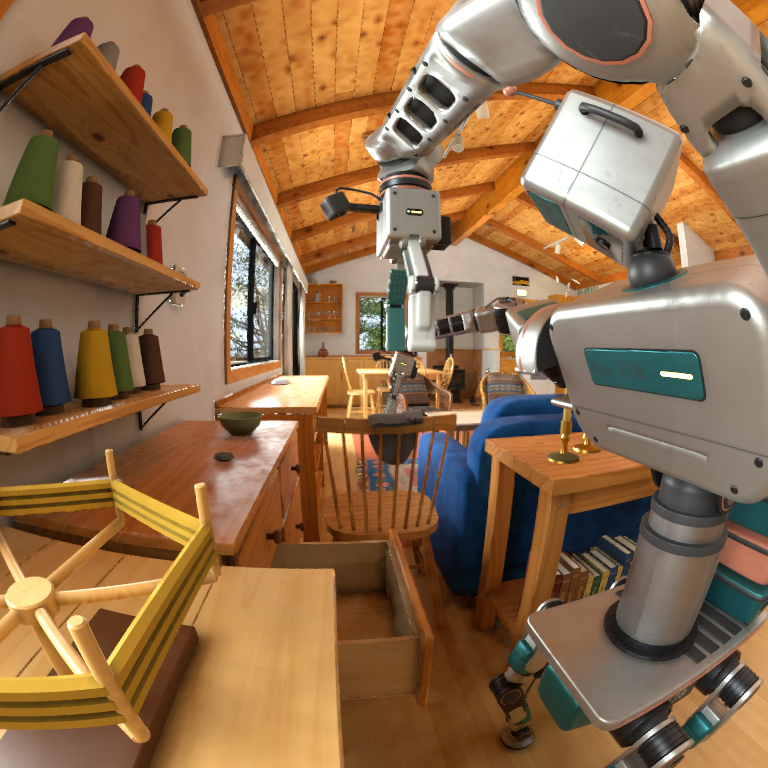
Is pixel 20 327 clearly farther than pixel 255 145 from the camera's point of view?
No

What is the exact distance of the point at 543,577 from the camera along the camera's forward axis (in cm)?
81.4

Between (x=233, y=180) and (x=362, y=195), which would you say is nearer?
(x=233, y=180)

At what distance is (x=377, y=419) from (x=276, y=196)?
2.969 meters

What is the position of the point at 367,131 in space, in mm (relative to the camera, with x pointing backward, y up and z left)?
(-2540, 2052, 134)

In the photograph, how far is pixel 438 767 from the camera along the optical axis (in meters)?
0.586

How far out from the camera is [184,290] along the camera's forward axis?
3.125 ft

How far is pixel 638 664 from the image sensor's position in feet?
1.240

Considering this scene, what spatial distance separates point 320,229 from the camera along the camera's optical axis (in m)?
4.408

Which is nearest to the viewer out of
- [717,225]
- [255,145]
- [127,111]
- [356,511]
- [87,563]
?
[87,563]

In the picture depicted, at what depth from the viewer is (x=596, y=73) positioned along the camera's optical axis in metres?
0.127

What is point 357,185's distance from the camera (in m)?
3.620

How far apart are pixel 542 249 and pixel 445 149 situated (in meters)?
3.627

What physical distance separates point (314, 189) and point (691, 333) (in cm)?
357.4

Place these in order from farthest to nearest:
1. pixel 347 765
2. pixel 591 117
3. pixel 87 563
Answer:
pixel 347 765 > pixel 87 563 > pixel 591 117

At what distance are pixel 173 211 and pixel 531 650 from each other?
1.724 meters

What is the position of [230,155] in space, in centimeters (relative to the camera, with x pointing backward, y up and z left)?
(-151.8, 115.1, 77.3)

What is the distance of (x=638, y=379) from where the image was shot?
391 mm

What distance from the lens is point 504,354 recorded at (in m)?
7.179

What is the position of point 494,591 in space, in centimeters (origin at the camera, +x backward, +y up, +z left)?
(-114.7, -74.1, -39.5)

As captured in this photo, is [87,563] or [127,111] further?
[127,111]

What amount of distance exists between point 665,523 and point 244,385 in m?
2.379

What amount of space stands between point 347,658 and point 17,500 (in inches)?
22.53
